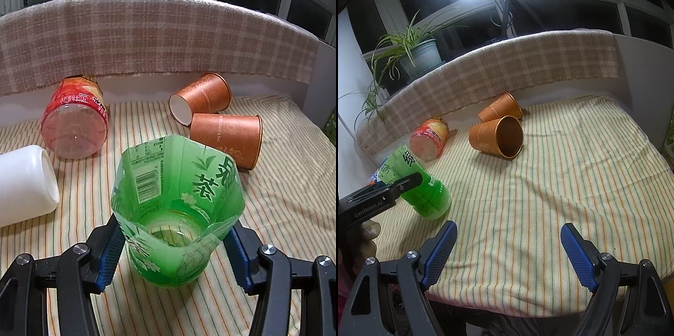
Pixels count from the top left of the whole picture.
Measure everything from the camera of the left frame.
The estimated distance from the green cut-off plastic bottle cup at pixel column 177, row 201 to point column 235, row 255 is 6.0 centimeters.
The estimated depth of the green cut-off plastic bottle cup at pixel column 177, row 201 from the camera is 13.4 centimeters.
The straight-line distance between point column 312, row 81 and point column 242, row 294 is 56.3 centimeters.
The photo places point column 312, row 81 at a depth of 42.3 centimeters.
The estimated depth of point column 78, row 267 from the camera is 6.6 centimeters.
